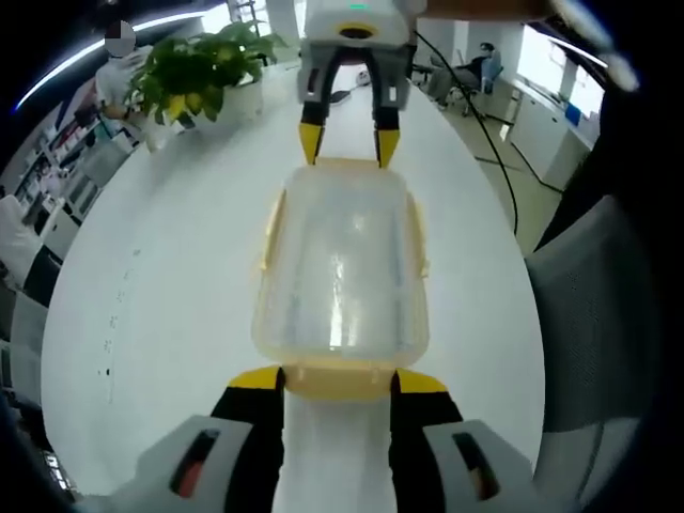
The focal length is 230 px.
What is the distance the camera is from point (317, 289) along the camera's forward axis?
6.94 inches

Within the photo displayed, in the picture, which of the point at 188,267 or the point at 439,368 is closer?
the point at 439,368

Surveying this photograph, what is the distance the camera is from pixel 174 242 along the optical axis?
0.276 metres

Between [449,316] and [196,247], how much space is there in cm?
32.5

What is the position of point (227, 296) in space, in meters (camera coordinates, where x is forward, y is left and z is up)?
(0.229, 0.125, -0.036)

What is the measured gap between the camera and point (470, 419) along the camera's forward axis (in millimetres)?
150

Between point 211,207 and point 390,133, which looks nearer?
point 390,133

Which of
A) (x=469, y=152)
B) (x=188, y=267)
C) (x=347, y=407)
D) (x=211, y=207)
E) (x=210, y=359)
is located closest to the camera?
(x=347, y=407)

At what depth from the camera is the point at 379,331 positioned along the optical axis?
0.160 m

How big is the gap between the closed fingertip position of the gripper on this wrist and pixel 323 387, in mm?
23

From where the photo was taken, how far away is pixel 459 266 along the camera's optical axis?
0.764 feet

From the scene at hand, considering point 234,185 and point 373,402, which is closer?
point 373,402

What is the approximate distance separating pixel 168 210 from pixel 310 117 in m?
0.325

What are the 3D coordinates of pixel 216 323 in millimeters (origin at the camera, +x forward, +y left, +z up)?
(213, 133, -64)

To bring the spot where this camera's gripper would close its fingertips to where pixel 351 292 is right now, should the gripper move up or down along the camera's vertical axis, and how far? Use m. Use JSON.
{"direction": "up", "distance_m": 0.029}

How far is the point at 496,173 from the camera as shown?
1.539 m

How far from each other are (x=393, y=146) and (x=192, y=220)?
0.994 feet

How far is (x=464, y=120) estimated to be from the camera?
2092 millimetres

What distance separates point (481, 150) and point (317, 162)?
2.361 meters

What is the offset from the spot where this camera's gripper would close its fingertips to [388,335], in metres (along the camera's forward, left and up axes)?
(0.035, -0.039, -0.002)

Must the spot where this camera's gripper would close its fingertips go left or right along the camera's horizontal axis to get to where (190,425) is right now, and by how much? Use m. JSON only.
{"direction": "left", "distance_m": 0.045}

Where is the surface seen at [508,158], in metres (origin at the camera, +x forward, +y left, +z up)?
(1.687, -1.779, 1.113)

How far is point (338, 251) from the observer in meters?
0.191

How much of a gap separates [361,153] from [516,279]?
1.000ft

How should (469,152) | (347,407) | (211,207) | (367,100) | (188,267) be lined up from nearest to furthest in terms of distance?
(347,407), (188,267), (211,207), (469,152), (367,100)

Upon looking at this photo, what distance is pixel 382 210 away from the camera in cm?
20.7

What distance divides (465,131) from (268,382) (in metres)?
2.787
